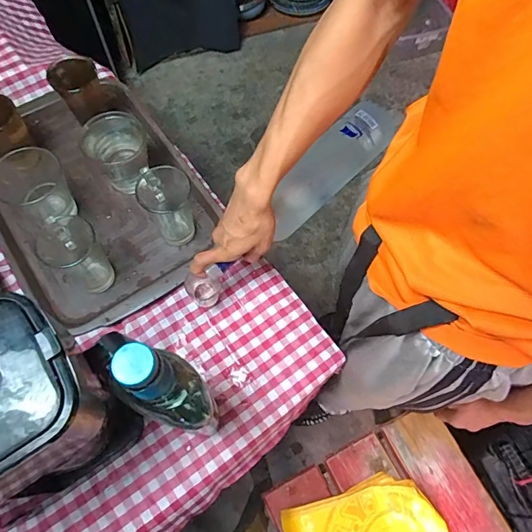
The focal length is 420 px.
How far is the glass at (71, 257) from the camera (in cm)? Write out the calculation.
Edge pixels: (58, 219), (99, 293)
Real size ≈ 11.9 cm
Size in pixels = √((99 − 58)² + (293 − 219)²) = 85 px
Distance from the camera = focal length × real size / size in pixels = 420 × 11.9 / 85 = 58.8 cm
